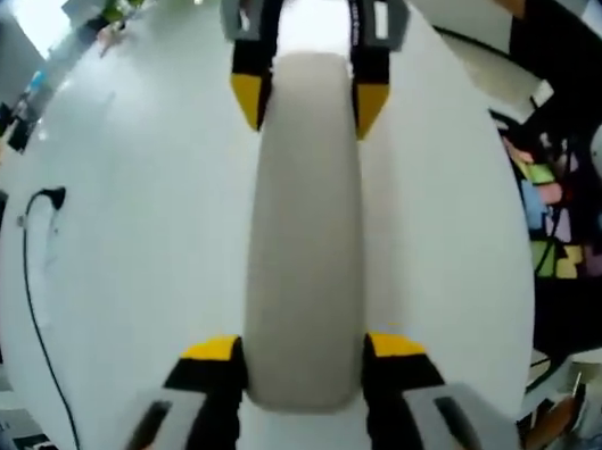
| depth to the white table at pixel (138, 246) | 18.3 centimetres |
| measured depth of the cutlery case at pixel (306, 223) | 10.6 centimetres |
| pixel (386, 325) observed depth | 15.0 centimetres |
| farther from camera (pixel (183, 53) vs pixel (170, 108)) | pixel (183, 53) |
| pixel (356, 405) z-depth | 13.3 centimetres |
